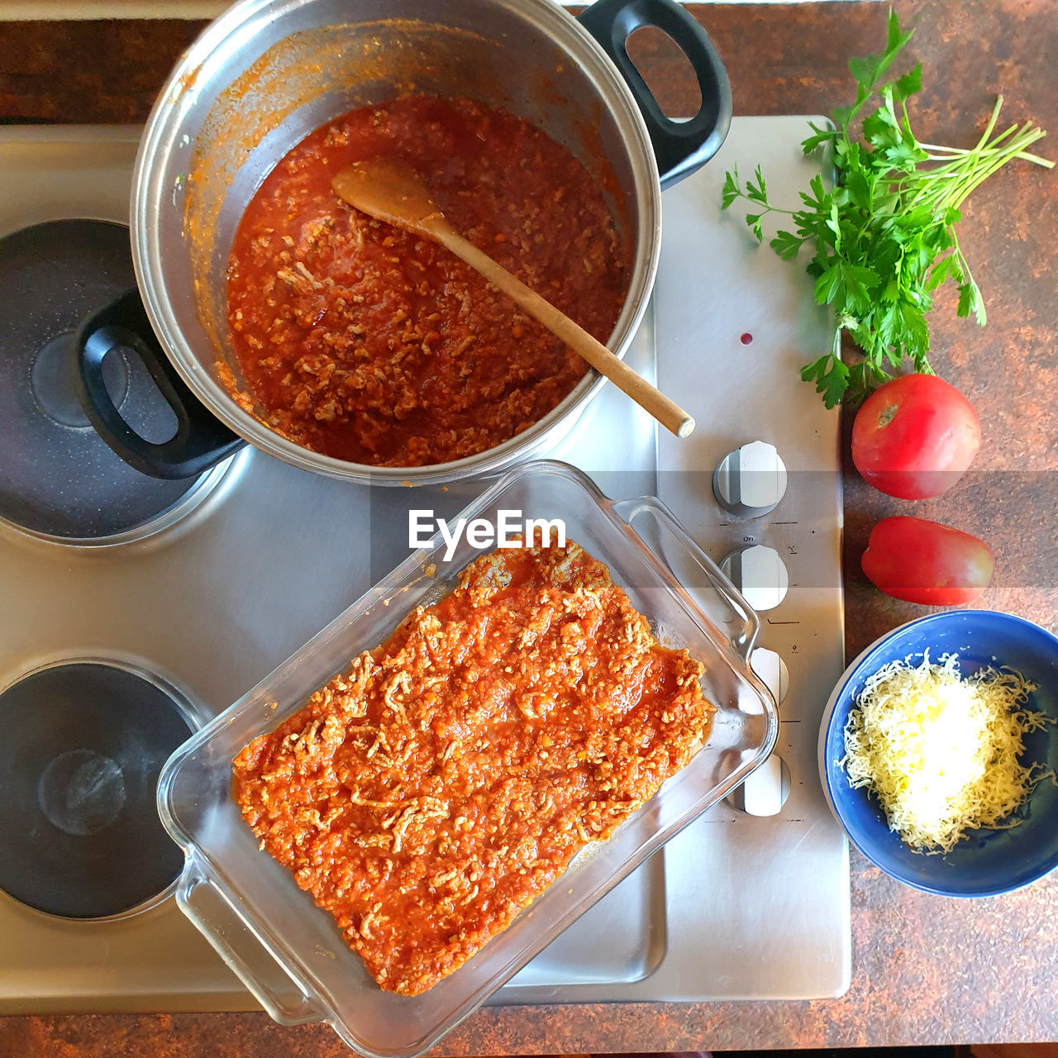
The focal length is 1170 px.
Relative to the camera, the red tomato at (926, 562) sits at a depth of six hundred fifty millimetres.
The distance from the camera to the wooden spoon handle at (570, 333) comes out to five hundred forty-four millimetres.
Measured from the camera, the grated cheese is six hundred twenty-seven millimetres away.
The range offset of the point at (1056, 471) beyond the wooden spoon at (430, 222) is ninety-five millimetres.
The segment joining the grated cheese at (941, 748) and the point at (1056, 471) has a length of one hundred eighty-eight millimetres.
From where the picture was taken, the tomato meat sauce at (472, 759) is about six hundred seventeen millimetres away.
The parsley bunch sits six hundred twenty-eight millimetres from the camera.
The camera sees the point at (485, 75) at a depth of six hundred millimetres.
